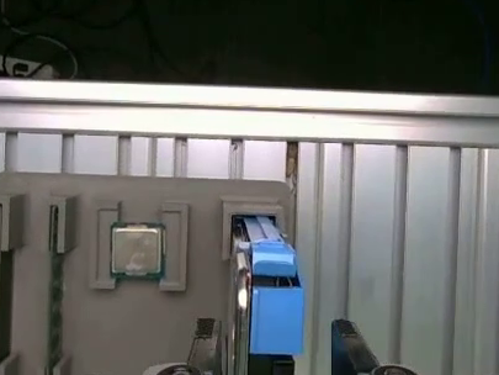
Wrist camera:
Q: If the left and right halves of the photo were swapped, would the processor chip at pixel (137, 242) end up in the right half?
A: yes
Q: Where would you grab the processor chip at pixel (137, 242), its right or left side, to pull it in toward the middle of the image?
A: right
